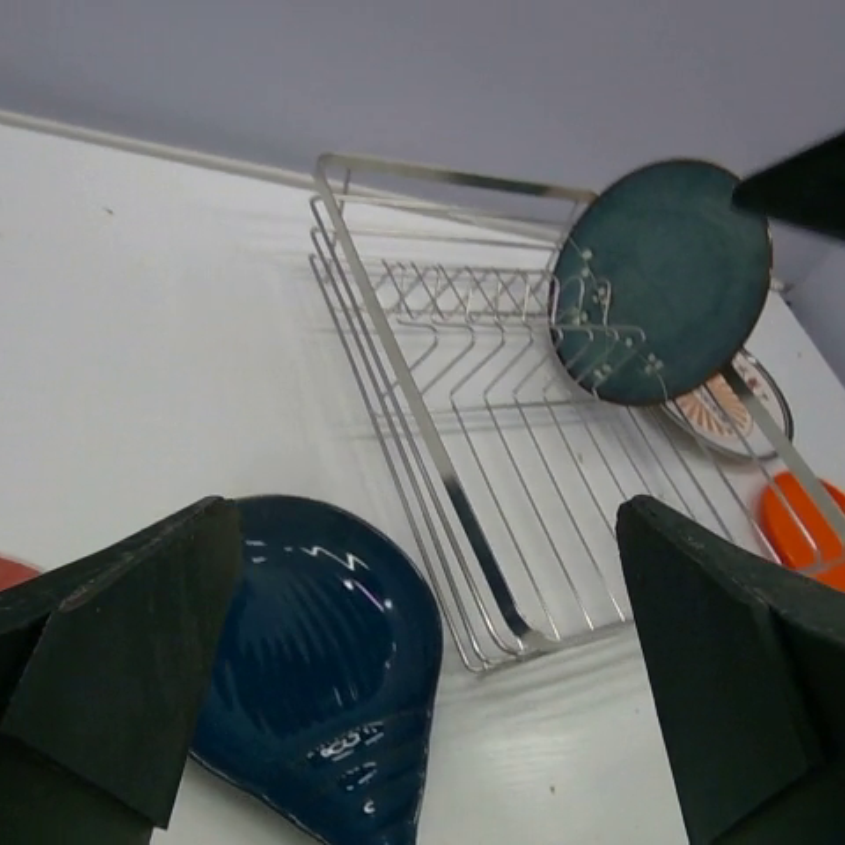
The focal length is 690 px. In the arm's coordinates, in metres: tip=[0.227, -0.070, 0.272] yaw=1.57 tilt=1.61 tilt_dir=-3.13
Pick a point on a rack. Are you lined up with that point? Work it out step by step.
Rack: at (514, 467)
Where the gripper would land if lowered straight down: (248, 785)
Offset right in the image ≈ 0.165 m
Offset up in the image ≈ 0.256 m
Image right, in the arm's axes = (cos(yaw), sin(yaw)) = (cos(1.57), sin(1.57)) = (0.001, 1.000)
Image up, in the arm's axes = (-sin(yaw), cos(yaw)) = (-1.000, 0.001)
Move = offset right × image right + offset up × image up = 0.165 × (0.001, 1.000) + 0.256 × (-1.000, 0.001) = (-0.256, 0.165) m
Target = tip + move = (0.227, -0.070) + (-0.256, 0.165) = (-0.029, 0.095) m
Length of the move = √((-0.256)² + 0.165²) = 0.305 m
Lined up (within 0.02 m)? 0.305 ≥ 0.02, so no
